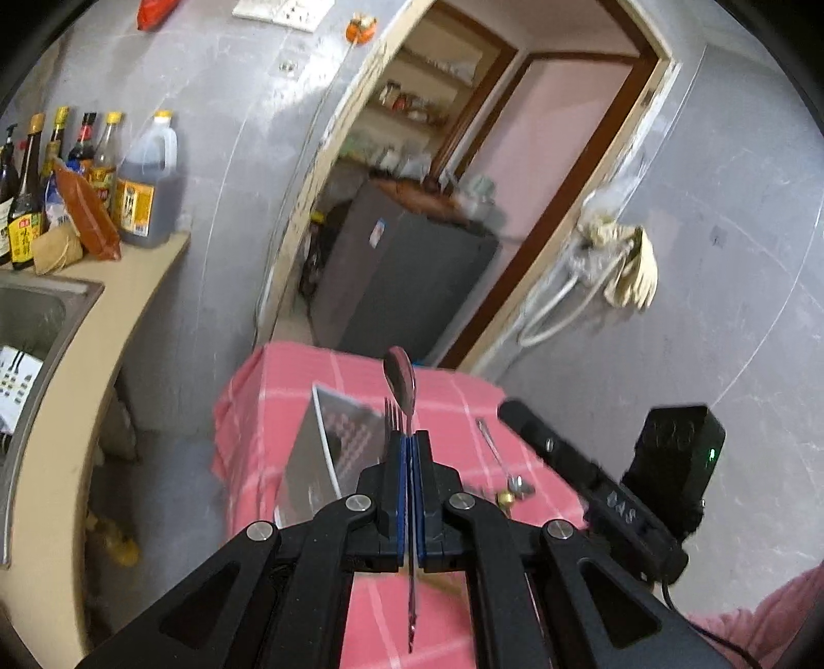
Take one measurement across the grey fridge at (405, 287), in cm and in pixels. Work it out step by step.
Actual span ≈ 66.6 cm
Endpoints: (329, 257), (458, 309)
Span in pixels = √((458 - 329)² + (309 - 257)²) = 139 px
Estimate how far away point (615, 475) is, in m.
0.721
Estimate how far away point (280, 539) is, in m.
0.068
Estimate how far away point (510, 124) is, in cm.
131.3
